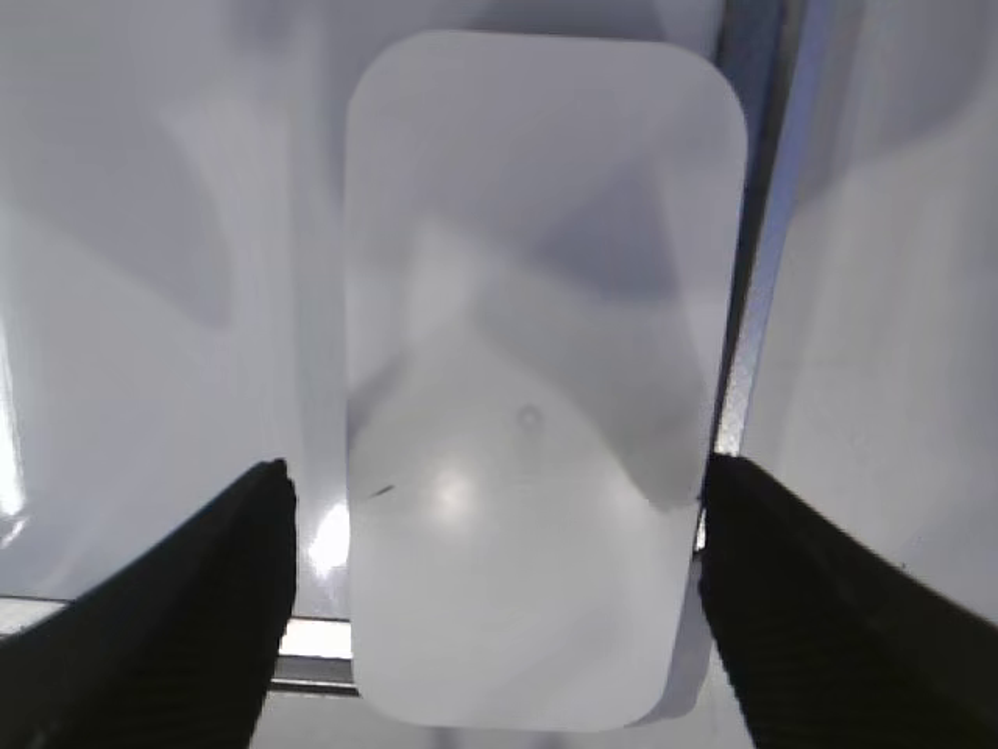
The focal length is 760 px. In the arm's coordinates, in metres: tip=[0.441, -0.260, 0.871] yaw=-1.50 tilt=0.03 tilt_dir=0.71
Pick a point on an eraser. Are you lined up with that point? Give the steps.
Eraser: pixel (538, 376)
Going straight down, the gripper lands at: (495, 477)
Gap right in the picture ~ 0.006 m
Gap up in the picture ~ 0.019 m
Picture right, in the arm's axes = (cos(yaw), sin(yaw)) = (cos(-1.50), sin(-1.50)) = (0.071, -0.997)
Picture up, in the arm's axes = (-sin(yaw), cos(yaw)) = (0.997, 0.071)
Move = gap right * picture right + gap up * picture up = 0.006 * (0.071, -0.997) + 0.019 * (0.997, 0.071) = (0.019, -0.005) m
New position = tip + move = (0.441, -0.260) + (0.019, -0.005) = (0.460, -0.265) m
Length of the move = sqrt(0.019**2 + (-0.005)**2) = 0.01965 m
Lined up (within 0.02 m)? 0.01965 < 0.02, so yes
